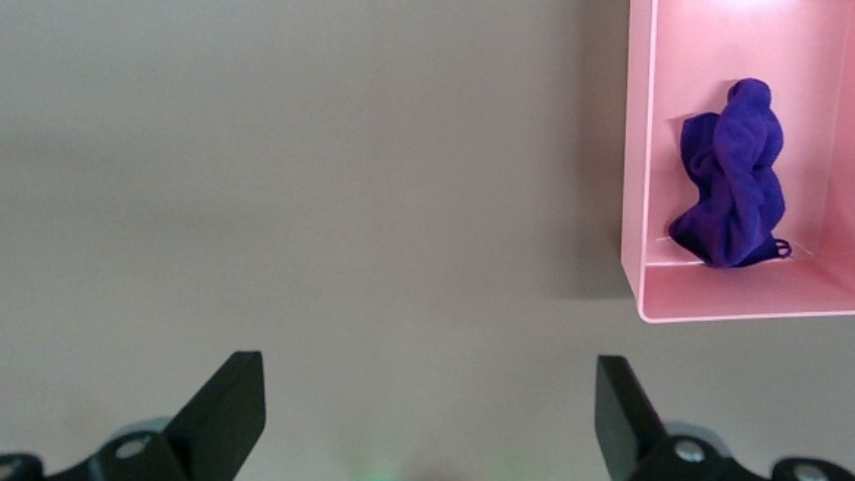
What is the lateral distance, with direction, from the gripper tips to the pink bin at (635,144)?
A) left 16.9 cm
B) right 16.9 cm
B) right 16.9 cm
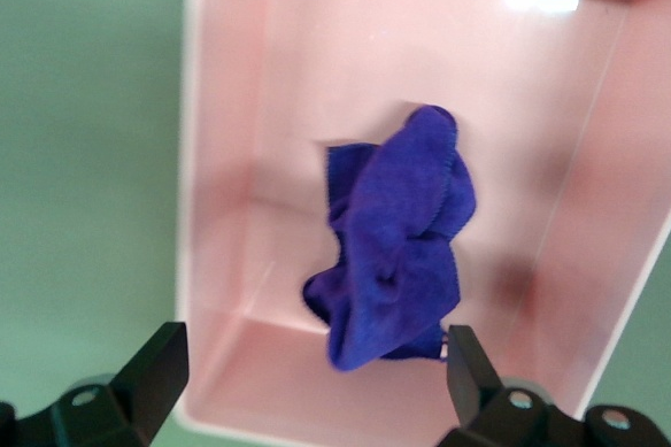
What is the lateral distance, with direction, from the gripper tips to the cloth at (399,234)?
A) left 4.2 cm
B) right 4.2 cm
B) right 4.2 cm
